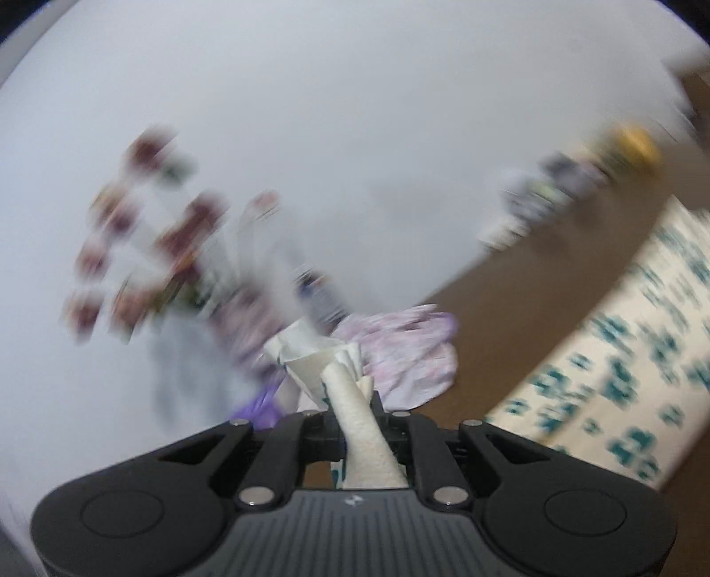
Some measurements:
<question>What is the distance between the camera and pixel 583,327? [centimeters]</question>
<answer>~26.8cm</answer>
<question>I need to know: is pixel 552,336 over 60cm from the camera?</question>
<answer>no</answer>
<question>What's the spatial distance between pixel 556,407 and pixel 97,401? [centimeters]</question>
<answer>~103.6cm</answer>
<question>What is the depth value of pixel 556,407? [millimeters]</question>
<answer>~215mm</answer>
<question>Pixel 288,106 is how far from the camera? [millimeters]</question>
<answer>~610mm</answer>
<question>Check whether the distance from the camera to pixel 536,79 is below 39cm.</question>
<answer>no</answer>
